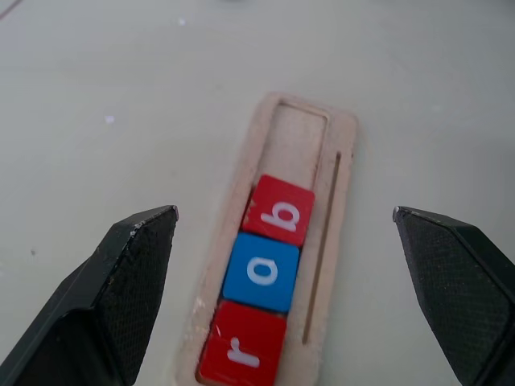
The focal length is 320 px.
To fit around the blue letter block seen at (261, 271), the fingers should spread 0.031 metres.
